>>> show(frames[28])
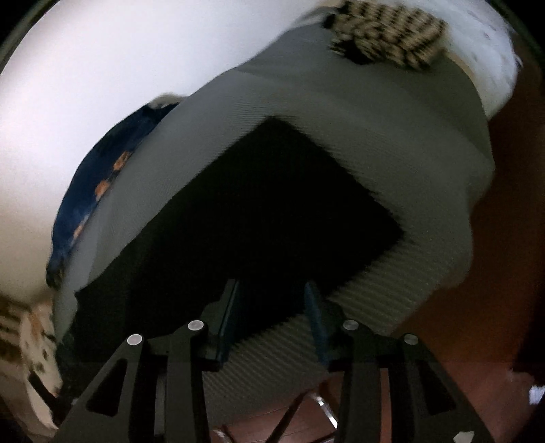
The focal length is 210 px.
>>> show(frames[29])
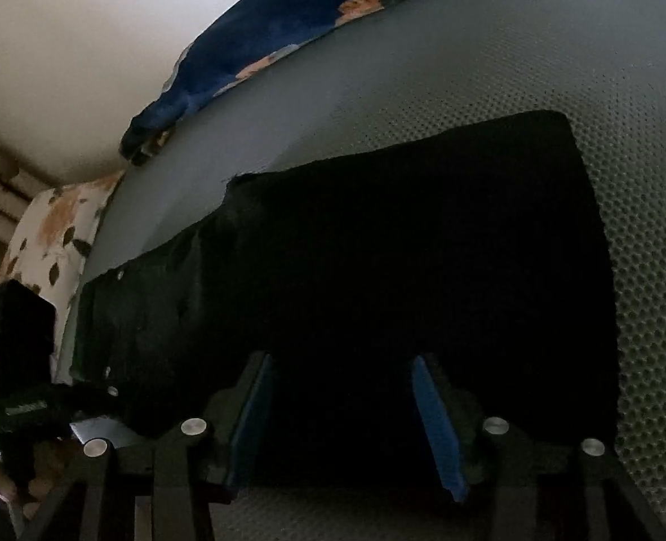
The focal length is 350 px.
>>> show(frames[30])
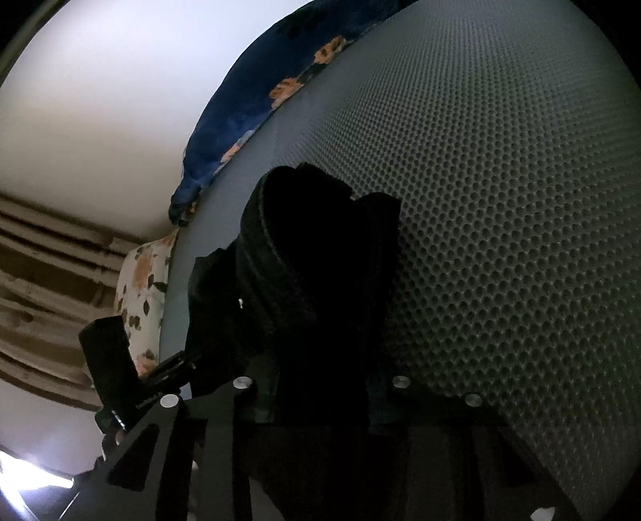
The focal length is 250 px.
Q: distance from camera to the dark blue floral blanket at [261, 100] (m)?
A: About 0.333 m.
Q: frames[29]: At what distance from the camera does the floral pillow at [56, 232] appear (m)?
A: The floral pillow at [56, 232] sits about 0.653 m away.
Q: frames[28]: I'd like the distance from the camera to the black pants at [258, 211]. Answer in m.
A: Around 0.195 m.
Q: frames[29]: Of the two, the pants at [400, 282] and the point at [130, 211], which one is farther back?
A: I think the point at [130, 211].
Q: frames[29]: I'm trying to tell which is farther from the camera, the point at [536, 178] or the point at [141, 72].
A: The point at [141, 72].
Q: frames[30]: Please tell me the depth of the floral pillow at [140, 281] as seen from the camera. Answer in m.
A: That's 0.759 m.
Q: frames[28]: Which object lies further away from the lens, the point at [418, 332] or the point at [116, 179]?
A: The point at [116, 179], by depth.
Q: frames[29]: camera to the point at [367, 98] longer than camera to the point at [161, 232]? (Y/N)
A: N
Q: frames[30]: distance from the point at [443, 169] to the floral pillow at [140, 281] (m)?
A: Somewhere around 0.981 m.
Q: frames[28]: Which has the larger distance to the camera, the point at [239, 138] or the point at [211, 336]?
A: The point at [239, 138] is deeper.
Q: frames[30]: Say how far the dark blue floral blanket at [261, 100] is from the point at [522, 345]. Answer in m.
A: It's about 0.446 m.
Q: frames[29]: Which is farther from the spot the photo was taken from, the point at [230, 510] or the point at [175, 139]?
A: The point at [175, 139] is further away.
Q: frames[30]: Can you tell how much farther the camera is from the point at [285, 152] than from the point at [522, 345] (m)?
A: Roughly 0.209 m.
